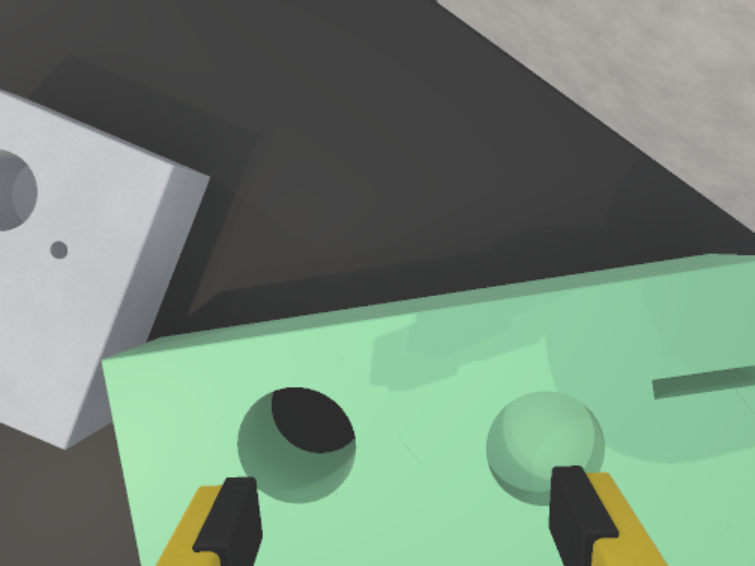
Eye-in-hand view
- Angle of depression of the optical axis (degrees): 84
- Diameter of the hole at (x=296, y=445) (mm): 38
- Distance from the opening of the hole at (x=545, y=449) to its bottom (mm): 9
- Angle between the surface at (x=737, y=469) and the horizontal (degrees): 0
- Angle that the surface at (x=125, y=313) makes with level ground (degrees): 89
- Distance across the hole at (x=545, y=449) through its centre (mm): 37
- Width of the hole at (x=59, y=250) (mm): 6
